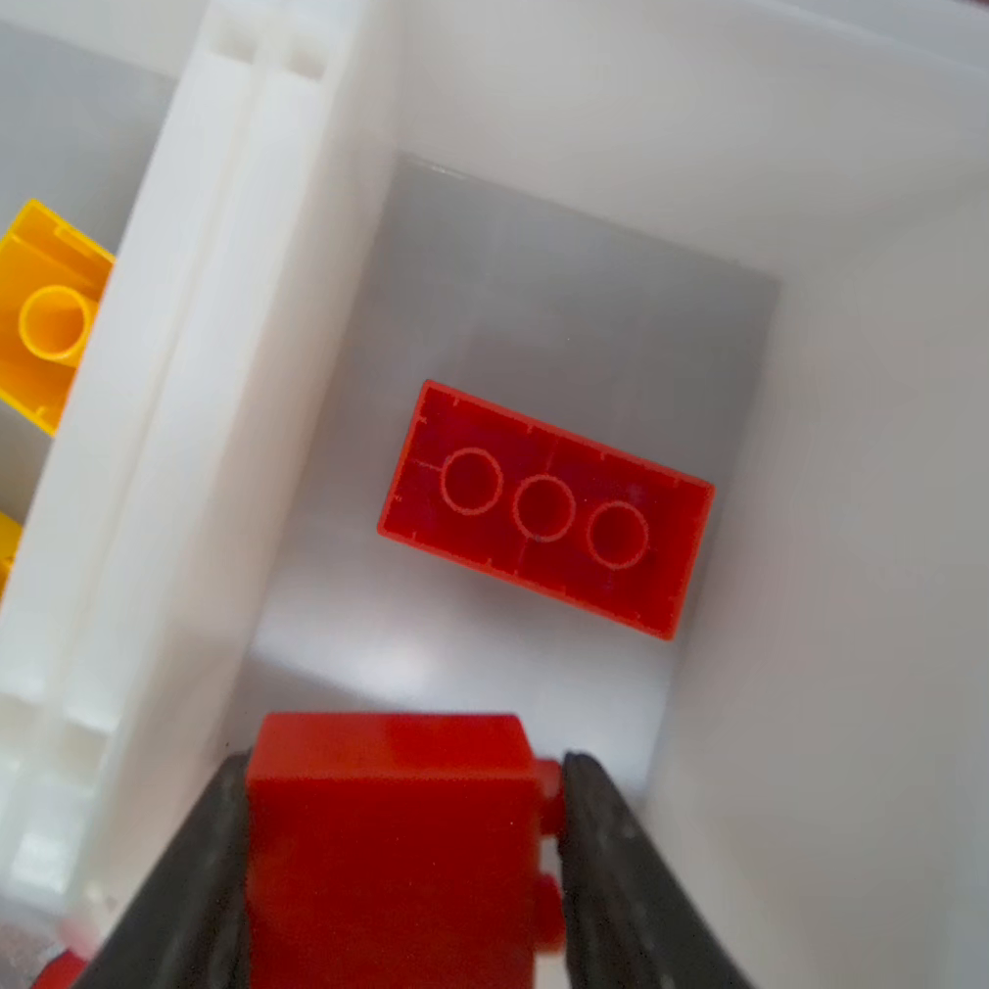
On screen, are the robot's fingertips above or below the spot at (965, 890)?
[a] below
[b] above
b
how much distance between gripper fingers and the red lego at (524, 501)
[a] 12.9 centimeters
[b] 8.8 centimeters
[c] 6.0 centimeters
c
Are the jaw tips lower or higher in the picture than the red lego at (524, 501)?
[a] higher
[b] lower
b
